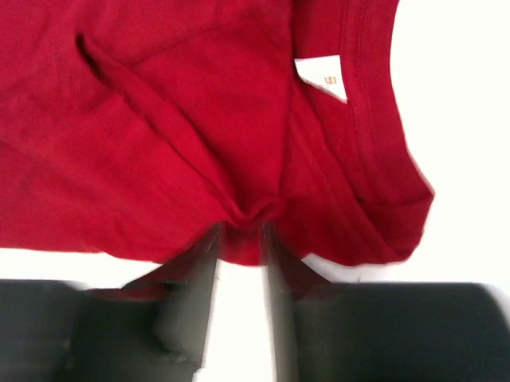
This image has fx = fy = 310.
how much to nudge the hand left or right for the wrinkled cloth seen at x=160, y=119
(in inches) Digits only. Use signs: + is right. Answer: -2.0
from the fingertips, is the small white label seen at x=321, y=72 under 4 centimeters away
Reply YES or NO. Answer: NO
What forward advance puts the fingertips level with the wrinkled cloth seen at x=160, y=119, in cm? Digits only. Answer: 7.3
